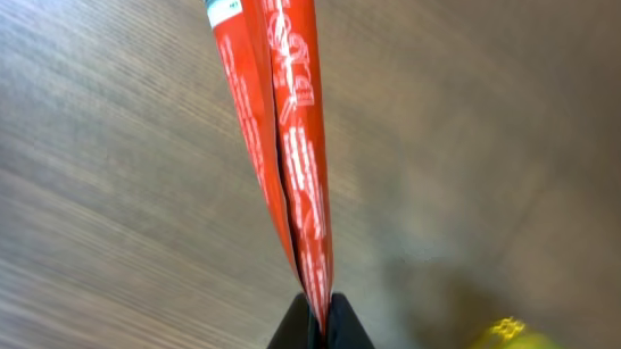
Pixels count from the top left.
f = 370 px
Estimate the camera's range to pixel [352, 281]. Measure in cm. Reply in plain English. Estimated at 25.9cm.
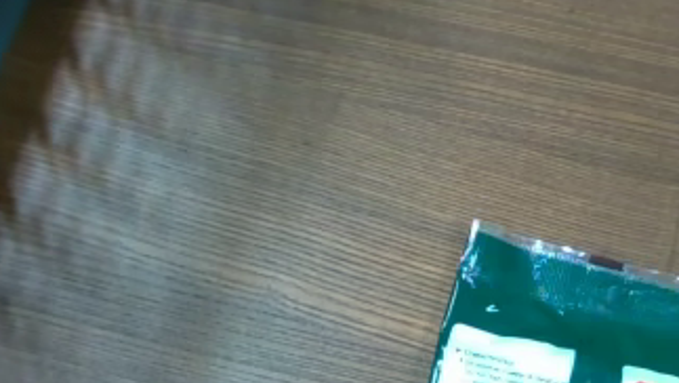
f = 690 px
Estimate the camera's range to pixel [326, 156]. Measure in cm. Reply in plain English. Estimated at 31.3cm.
